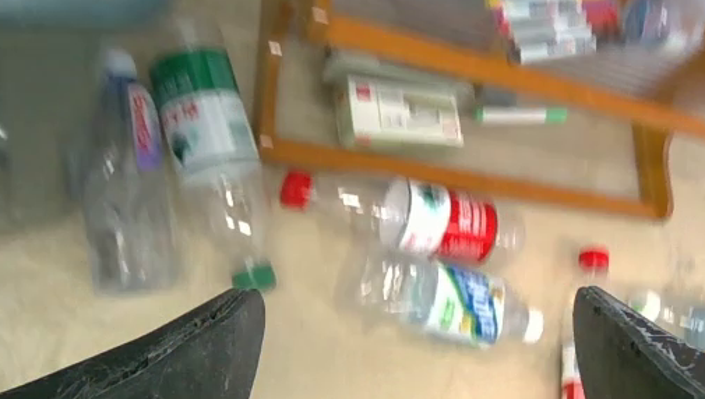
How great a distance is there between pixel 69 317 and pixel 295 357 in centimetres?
16.6

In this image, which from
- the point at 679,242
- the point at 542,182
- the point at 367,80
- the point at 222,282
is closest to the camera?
the point at 222,282

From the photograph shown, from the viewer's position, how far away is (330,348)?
1.706ft

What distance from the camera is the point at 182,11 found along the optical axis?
1.798ft

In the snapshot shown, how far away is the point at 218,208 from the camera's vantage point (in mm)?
487

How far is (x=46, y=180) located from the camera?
0.351 m

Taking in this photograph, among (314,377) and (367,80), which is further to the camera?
(367,80)

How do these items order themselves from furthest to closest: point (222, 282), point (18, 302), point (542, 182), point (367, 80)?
1. point (542, 182)
2. point (367, 80)
3. point (222, 282)
4. point (18, 302)

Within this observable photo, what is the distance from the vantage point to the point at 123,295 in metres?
0.475

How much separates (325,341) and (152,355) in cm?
42.8

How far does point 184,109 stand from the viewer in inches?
18.61

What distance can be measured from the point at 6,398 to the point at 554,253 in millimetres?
607

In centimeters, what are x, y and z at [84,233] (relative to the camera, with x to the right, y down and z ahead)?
(-19.4, 2.5, 47.8)

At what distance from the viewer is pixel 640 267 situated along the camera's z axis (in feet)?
2.219

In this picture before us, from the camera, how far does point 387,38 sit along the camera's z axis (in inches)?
16.82

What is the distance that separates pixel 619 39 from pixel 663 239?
1.015ft

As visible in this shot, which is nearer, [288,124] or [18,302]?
[18,302]

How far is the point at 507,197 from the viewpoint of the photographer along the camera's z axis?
0.612 meters

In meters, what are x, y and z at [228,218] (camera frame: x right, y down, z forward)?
(-0.094, 0.015, 0.488)

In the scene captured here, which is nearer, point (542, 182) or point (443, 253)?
point (443, 253)

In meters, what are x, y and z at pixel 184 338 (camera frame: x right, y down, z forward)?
(-0.029, 0.024, 0.111)

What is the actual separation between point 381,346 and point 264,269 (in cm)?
13.5

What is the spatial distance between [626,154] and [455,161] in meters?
0.259
